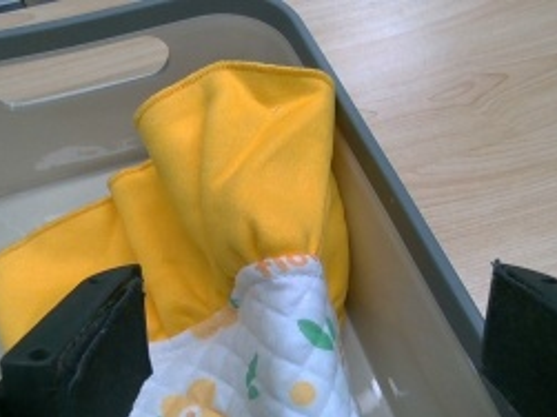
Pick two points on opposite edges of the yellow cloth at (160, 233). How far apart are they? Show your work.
Actual span ≈ 9.1 cm
Opposite edges: (149, 100), (170, 336)
Span in the image = √((170 − 149)² + (336 − 100)²) = 237 px
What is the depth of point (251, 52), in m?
0.231
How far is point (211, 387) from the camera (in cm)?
17.6
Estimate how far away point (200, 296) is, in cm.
19.4
